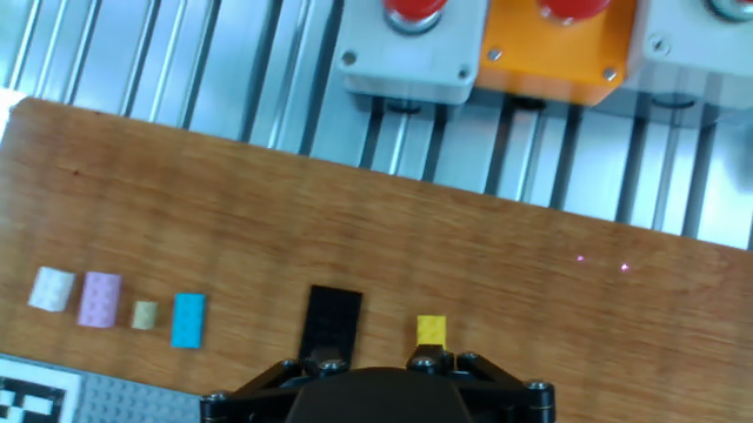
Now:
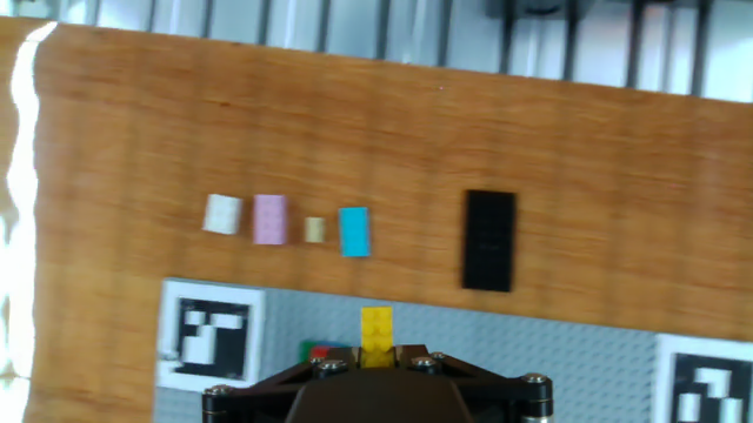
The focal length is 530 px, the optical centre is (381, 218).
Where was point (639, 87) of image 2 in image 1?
[499, 195]
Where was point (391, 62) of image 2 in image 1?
[254, 146]
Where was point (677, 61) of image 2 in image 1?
[539, 171]
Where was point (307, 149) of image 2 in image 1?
[153, 227]
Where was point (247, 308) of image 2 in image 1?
[62, 393]
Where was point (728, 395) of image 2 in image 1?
out of view
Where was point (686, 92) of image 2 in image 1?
[547, 204]
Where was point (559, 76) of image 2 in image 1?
[420, 177]
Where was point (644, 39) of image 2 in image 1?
[509, 146]
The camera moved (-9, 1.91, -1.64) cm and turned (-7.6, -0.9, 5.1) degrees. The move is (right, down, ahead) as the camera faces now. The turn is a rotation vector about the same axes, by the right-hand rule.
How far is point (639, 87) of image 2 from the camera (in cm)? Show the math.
In image 1: (499, 195)
Lens distortion: small
Without the rotation = (499, 195) rotated by (7.6, 0.9, -5.1) degrees = (504, 113)
Disparity in x = 504 - 639 = -135 px
Pixels from centre = 504 - 381 = 123 px
Depth = (focal length * move right - pixels from centre * move ahead) / disparity = (530 * (-9) - 123 * (-1.64)) / (-135) = (-4770 - (-201.72)) / (-135) = -4568.28 / (-135) = 33.8 cm
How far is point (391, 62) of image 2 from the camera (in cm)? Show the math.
In image 1: (254, 146)
Lens distortion: small
Without the rotation = (254, 146) rotated by (7.6, 0.9, -5.1) degrees = (250, 85)
Disparity in x = 250 - 391 = -141 px
Pixels from centre = 250 - 381 = -131 px
Depth = (focal length * move right - pixels from centre * move ahead) / disparity = (530 * (-9) - (-131) * (-1.64)) / (-141) = (-4770 - 214.84) / (-141) = -4984.84 / (-141) = 35.4 cm
